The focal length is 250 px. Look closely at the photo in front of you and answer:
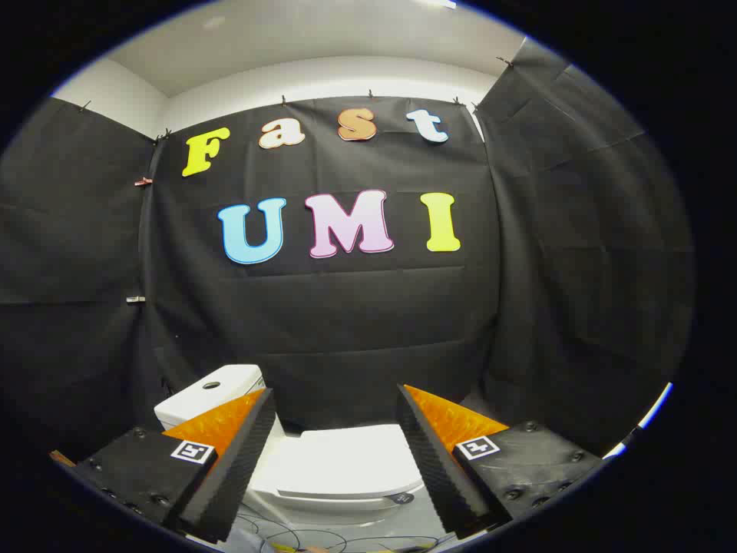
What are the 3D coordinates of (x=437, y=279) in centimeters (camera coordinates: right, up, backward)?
(29.7, -1.5, -105.9)

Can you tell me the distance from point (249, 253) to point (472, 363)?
118.3 cm

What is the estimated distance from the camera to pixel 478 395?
1.076 m

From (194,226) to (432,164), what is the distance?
1.255 m

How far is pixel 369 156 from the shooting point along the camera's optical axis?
1155 mm

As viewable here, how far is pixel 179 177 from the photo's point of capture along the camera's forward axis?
41.16 inches

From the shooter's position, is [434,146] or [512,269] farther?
[434,146]

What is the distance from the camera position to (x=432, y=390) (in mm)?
1045

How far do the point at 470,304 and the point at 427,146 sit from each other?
979mm

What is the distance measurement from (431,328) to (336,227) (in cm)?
63.7

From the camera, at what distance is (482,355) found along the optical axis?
1082mm

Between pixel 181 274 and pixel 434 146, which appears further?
pixel 434 146

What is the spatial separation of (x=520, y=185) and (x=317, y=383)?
1.421 meters

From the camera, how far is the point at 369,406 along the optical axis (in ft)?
3.305

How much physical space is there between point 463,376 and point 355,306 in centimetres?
66.7

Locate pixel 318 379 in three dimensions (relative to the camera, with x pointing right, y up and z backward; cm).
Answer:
(-20.7, -50.7, -98.7)

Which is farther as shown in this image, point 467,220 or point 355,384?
point 467,220

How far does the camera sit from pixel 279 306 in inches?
38.79

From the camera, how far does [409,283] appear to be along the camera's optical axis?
1044mm

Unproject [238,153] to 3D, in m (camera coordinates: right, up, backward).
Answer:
(-0.689, 0.803, -1.103)

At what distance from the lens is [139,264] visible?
3.030 feet
